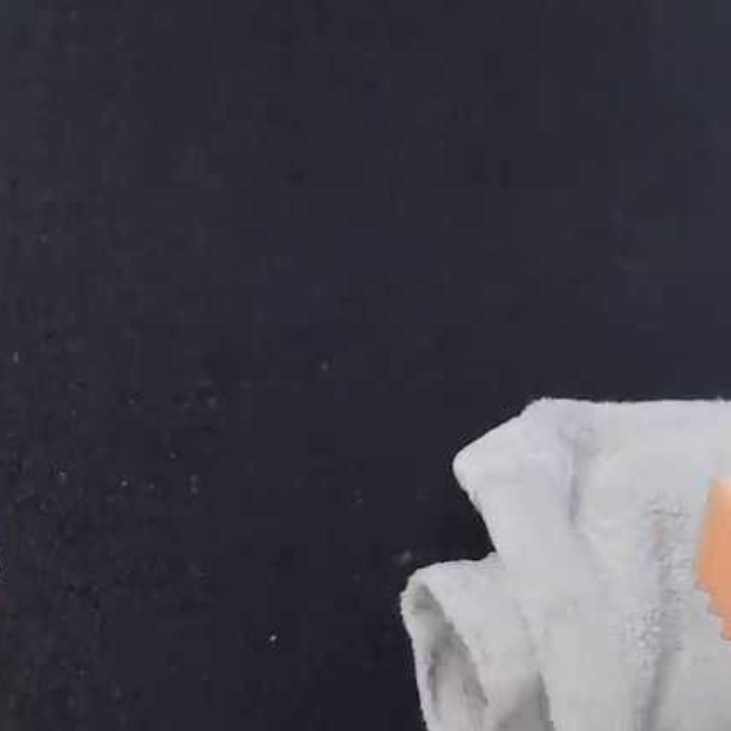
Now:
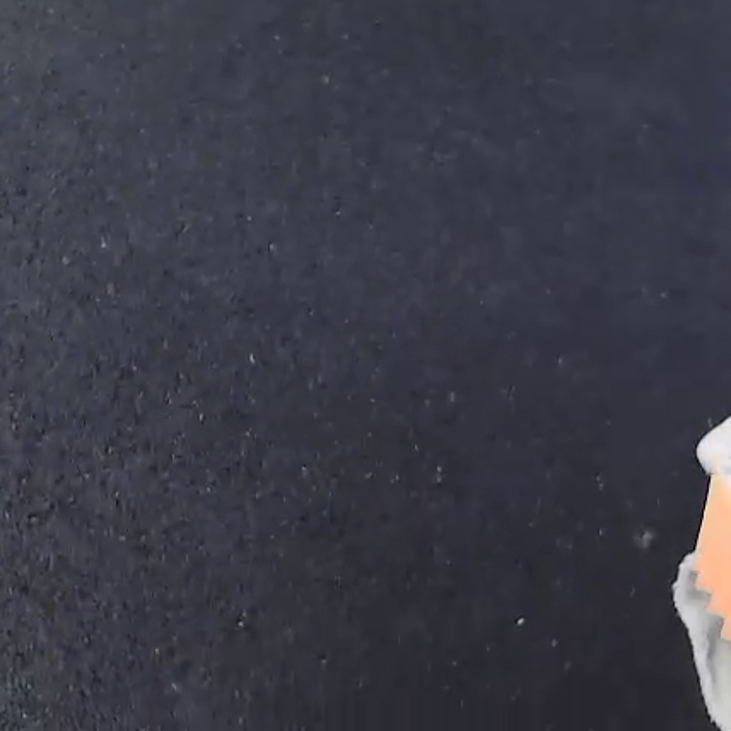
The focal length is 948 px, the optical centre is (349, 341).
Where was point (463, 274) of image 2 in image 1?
[233, 279]
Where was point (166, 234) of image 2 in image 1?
out of view
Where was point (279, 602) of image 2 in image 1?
[39, 606]
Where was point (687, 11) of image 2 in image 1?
[506, 5]
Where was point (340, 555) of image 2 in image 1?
[97, 563]
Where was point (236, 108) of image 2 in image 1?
[25, 99]
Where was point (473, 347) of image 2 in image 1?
[237, 356]
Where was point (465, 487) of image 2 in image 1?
[221, 499]
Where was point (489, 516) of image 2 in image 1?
[244, 529]
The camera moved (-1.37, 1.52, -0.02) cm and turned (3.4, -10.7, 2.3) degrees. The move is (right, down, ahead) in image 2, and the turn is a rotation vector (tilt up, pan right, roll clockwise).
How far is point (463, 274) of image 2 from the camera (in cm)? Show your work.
Match in image 1: (233, 279)
Lens distortion: small
With the camera's turn undone = (233, 279) rotated by (-3.4, 10.7, -2.3) degrees = (410, 337)
Shift in y = 337 - 274 = 63 px
Pixels from centre = 337 - 341 = -4 px
Depth = (focal length * move down - pixels from centre * move ahead) / shift = (948 * 1.52 - (-4) * (-0.02)) / 63 = (1440.96 - 0.08) / 63 = 1440.88 / 63 = 22.9 cm
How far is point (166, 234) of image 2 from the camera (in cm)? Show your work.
Match in image 1: out of view, so can't triangulate
Estimated depth: about 22.7 cm
